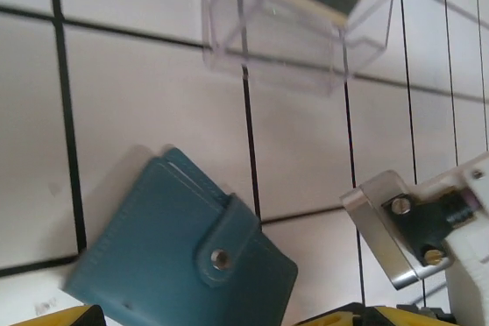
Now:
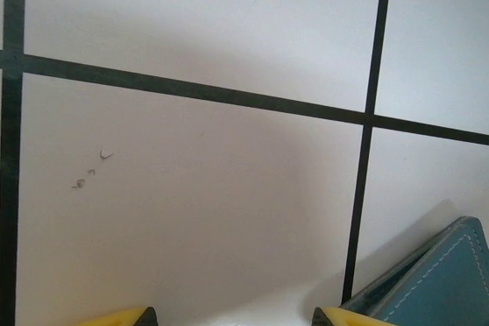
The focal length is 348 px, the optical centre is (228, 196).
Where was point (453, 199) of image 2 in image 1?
[163, 87]
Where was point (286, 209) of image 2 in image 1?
out of view
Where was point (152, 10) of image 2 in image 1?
out of view
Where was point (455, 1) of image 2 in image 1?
out of view
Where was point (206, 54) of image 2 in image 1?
out of view
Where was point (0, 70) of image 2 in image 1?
out of view
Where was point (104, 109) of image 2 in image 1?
out of view
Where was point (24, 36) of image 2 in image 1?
out of view
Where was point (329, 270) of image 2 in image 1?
[47, 139]
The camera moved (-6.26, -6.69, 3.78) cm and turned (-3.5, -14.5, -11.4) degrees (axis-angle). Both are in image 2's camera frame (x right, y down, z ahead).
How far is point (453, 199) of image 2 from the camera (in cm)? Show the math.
Match in image 1: (163, 87)
Lens distortion: small
Corrected for the turn = (163, 87) rotated by (3.5, 14.5, 11.4) degrees = (276, 62)
Disparity in x = 276 - 453 = -177 px
Pixels from centre = 276 - 228 = 48 px
Depth = (focal length * move right - pixels from centre * move ahead) / disparity = (348 * (-6.26) - 48 * 3.78) / (-177) = (-2178.48 - 181.44) / (-177) = -2359.92 / (-177) = 13.3 cm
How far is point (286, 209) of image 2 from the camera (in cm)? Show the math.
Match in image 1: out of view, so can't triangulate
Depth ~ 10.5 cm
